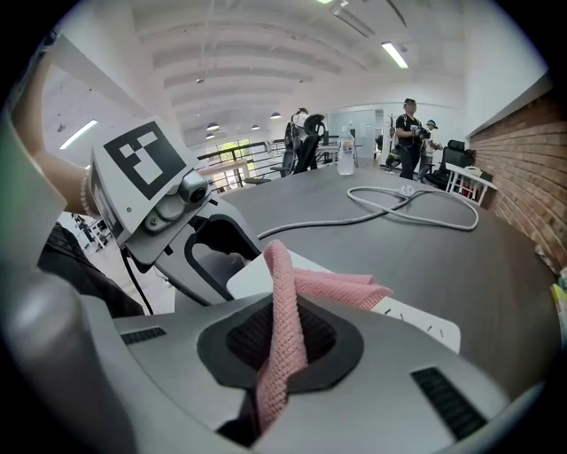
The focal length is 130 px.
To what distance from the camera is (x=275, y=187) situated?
49.2cm

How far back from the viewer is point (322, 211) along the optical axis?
29.6 centimetres

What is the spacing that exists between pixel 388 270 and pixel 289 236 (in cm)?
16.3

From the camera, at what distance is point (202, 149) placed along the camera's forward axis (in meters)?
4.475

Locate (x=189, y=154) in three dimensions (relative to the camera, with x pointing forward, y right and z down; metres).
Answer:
(0.106, -0.095, -0.069)

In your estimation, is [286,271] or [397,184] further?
[397,184]

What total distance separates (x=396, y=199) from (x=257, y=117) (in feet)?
19.015

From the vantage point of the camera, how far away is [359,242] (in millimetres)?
198

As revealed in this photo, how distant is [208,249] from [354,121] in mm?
5770

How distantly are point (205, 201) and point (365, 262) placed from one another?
219mm

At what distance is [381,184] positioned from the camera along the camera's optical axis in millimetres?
401

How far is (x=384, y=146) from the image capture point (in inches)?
138.84

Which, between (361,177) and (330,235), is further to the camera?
(361,177)

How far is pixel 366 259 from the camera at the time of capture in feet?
0.553

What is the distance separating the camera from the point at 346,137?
0.460 meters

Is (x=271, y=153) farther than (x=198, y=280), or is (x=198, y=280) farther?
(x=271, y=153)

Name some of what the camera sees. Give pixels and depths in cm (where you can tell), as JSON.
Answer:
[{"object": "cloth", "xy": [286, 310], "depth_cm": 7.6}, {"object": "strip", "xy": [416, 320]}]

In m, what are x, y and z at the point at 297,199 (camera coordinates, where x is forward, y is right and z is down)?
(0.374, 0.033, -0.072)
